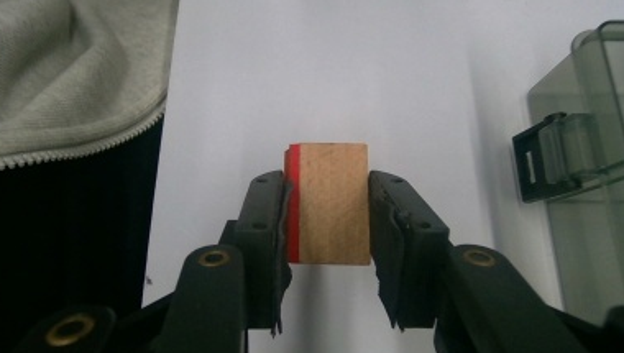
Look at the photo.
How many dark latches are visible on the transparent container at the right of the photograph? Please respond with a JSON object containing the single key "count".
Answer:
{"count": 1}
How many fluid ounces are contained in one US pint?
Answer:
One US pint contains 16 US fluid ounces.
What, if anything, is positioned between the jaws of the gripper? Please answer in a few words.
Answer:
A wooden block with a red edge
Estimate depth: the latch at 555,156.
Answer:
The latch at 555,156 sits about 123 mm away.
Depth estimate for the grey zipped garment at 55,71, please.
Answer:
The camera is 185 mm from the grey zipped garment at 55,71.
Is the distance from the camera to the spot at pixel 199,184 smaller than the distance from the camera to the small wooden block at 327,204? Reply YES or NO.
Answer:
NO
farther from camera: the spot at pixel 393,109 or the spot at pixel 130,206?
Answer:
The spot at pixel 130,206 is more distant.
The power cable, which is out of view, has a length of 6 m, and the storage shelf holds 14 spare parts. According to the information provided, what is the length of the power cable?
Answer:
The power cable is 6 m long.
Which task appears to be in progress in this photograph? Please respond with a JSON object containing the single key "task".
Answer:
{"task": "grasping a wooden block"}
